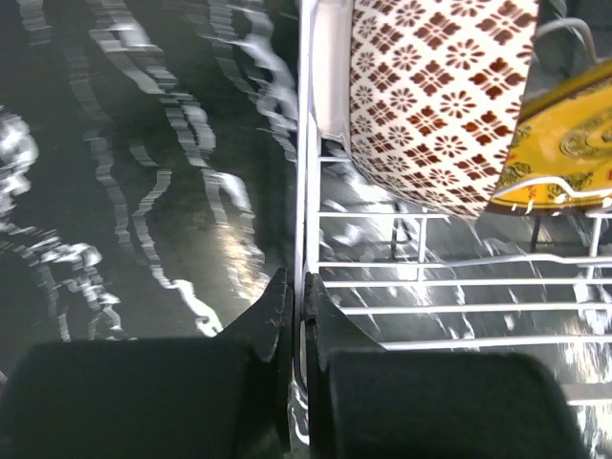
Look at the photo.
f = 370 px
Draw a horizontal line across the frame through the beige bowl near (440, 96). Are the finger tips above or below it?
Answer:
below
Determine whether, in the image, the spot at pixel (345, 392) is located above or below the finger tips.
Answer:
below
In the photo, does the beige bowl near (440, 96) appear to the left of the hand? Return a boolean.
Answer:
false
